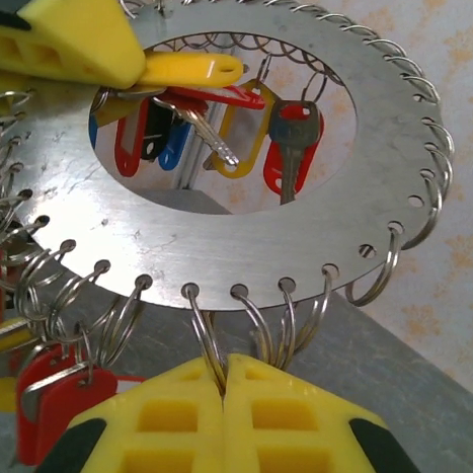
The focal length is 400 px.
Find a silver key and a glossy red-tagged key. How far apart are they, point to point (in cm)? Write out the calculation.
Silver key: pixel (204, 129), depth ≈ 14.5 cm
Glossy red-tagged key: pixel (132, 128), depth ≈ 16.2 cm
Gap in the image plane ≈ 3.1 cm
Depth gap = 16.2 - 14.5 = 1.7 cm
Total distance = sqrt(gap in the image plane^2 + depth gap^2) = sqrt(3.1^2 + 1.7^2) = 3.5 cm
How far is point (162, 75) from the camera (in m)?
0.14
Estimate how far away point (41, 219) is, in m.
0.11
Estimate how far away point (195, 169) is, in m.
0.92
